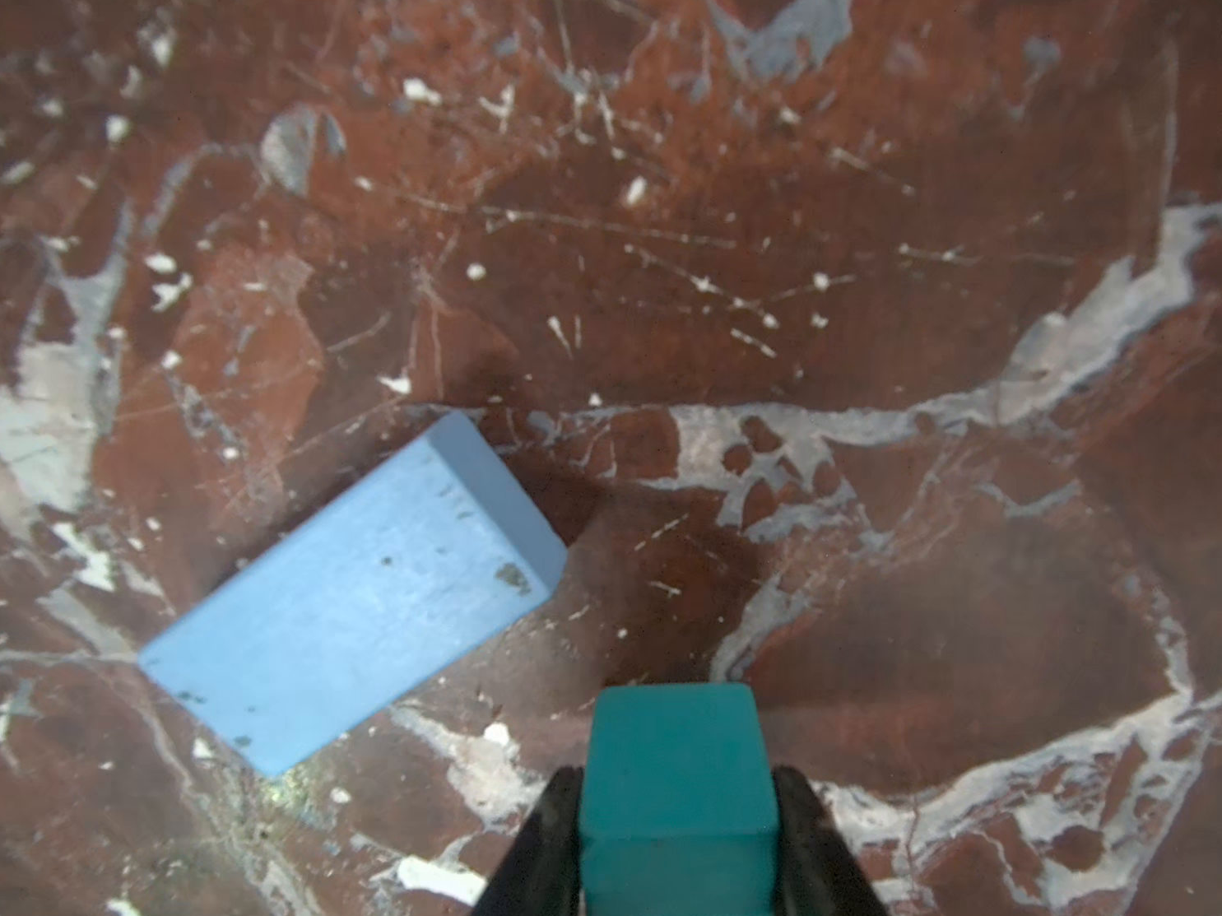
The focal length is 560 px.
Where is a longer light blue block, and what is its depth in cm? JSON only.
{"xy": [429, 556], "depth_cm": 8.2}
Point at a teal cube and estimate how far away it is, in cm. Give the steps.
Pixel: (676, 792)
Edges: (580, 825), (778, 825)
Size in pixels = 778 - 580 = 198 px
True size: about 2.8 cm
Depth = focal length * true size / size in pixels = 560 * 2.8 / 198 = 7.9 cm
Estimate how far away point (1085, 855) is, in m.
0.126
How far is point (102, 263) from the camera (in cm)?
8.1
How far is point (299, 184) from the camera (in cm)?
7.8
